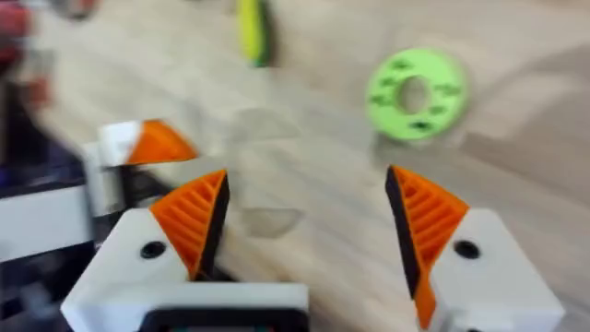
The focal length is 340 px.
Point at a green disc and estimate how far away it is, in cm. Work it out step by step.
Pixel: (427, 65)
Edge pixels: (367, 94), (466, 94)
Span in the image = 466 - 367 = 99 px
True span ≈ 9.4 cm
Depth = focal length * true span / span in the image = 340 * 9.4 / 99 = 32.3 cm
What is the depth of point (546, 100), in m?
0.294
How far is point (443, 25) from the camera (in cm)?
32.4
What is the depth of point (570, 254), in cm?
30.7
